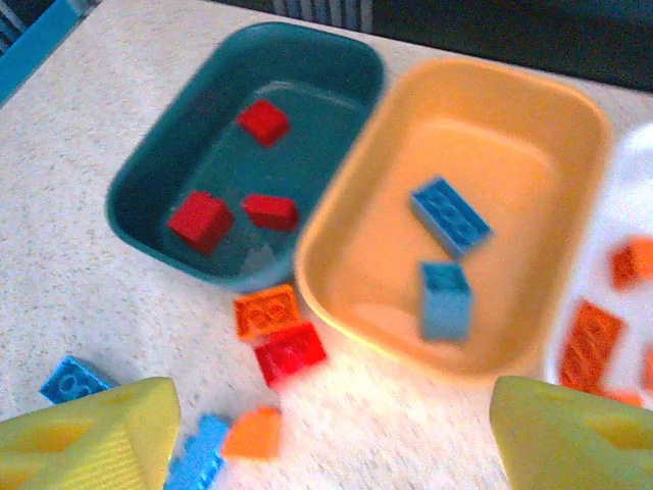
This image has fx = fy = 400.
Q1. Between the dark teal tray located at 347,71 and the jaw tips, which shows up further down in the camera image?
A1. the jaw tips

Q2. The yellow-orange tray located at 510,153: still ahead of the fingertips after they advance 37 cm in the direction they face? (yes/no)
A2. no

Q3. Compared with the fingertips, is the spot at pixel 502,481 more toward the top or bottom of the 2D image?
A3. bottom

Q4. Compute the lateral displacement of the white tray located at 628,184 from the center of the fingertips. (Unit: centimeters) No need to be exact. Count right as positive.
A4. 23

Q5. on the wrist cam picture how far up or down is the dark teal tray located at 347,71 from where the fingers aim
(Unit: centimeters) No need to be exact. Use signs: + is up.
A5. 6

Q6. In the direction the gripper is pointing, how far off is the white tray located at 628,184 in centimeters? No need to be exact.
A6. 23

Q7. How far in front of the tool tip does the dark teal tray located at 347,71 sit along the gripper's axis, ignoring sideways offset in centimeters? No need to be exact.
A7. 34

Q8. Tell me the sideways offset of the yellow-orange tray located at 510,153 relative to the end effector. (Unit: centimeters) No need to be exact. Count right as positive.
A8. 16

